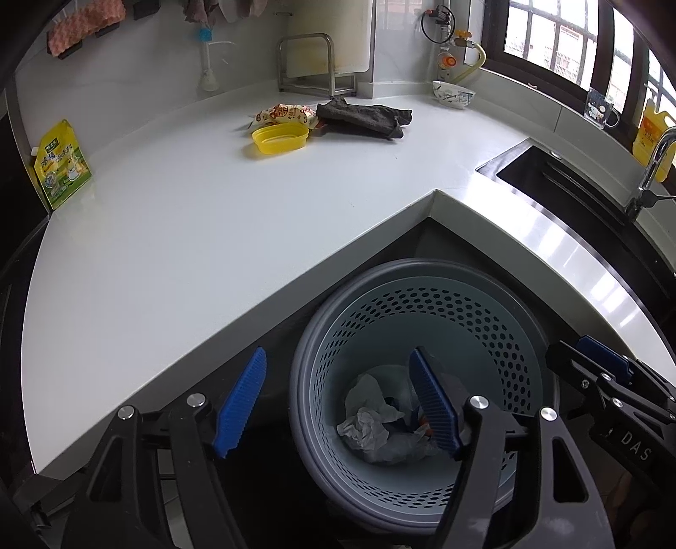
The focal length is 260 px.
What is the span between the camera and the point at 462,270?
25.5cm

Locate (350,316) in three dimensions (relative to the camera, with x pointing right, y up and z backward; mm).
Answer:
(13, -34, -268)

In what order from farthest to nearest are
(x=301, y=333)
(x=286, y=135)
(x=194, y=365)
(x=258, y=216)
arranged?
1. (x=286, y=135)
2. (x=301, y=333)
3. (x=258, y=216)
4. (x=194, y=365)

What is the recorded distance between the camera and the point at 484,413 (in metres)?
0.063

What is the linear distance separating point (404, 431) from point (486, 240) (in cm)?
31.9

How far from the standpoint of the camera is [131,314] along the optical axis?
0.146 metres

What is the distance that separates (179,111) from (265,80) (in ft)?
0.817

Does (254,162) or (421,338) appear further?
(421,338)

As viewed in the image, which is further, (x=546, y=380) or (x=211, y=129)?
(x=211, y=129)

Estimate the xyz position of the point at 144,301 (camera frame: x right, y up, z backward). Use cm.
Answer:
(-14.4, -1.4, -15.3)

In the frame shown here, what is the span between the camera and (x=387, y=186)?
0.777 feet

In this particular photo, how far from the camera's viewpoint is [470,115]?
0.486 meters

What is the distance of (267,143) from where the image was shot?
272mm

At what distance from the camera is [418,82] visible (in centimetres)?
54.2

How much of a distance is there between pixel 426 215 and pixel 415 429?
331mm

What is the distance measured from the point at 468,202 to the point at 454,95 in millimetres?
479

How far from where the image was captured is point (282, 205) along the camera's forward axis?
21.6 centimetres

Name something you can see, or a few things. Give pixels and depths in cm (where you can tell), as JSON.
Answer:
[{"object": "green-yellow pouch", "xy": [61, 164]}, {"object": "printed snack wrapper", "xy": [282, 115], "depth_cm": 30.5}, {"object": "perforated grey-blue trash bin", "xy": [486, 320], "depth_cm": 27.7}, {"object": "white countertop", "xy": [168, 236], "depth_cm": 19.5}, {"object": "dark cloth", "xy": [363, 118], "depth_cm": 29.7}, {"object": "yellow lid", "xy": [280, 138]}]
